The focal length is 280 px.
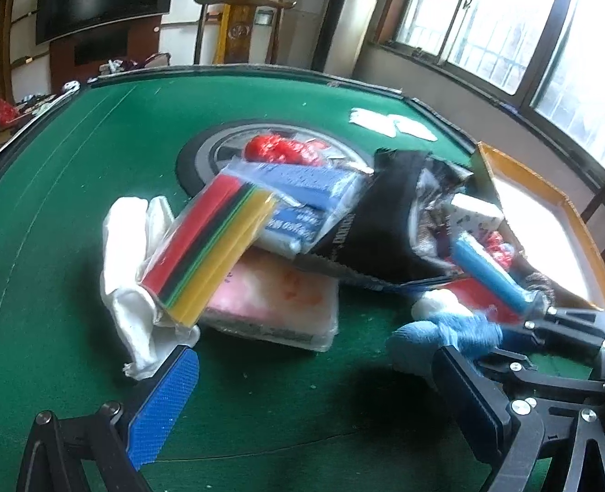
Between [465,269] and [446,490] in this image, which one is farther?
[465,269]

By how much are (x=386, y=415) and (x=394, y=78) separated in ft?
6.476

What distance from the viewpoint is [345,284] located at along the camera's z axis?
0.199 metres

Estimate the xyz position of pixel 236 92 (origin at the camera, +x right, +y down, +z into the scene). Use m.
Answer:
(-0.125, -0.288, 0.462)

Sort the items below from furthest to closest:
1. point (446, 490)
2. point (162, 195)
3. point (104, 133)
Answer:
point (104, 133), point (162, 195), point (446, 490)

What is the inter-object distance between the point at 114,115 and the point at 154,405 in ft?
1.492

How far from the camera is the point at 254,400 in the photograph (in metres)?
0.134

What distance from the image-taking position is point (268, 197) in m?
0.143

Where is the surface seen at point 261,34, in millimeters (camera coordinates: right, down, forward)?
(-332, -1632, 1717)

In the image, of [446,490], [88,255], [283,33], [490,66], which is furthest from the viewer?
[283,33]

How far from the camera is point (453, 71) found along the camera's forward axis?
1.256 metres

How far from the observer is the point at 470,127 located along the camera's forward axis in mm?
1113

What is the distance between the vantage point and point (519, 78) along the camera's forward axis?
92.8 cm

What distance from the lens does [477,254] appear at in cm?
18.8

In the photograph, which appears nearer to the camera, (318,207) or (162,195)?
(318,207)

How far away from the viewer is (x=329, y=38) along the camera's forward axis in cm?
159.2

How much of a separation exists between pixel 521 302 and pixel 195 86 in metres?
0.604

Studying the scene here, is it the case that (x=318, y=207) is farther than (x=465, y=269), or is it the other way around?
(x=465, y=269)

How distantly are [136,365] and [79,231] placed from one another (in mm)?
149

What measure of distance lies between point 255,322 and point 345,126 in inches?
14.93

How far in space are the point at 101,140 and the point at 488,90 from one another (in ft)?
5.147

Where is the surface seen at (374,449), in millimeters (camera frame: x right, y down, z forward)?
(39, 112, 123)

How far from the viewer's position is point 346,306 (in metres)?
0.186
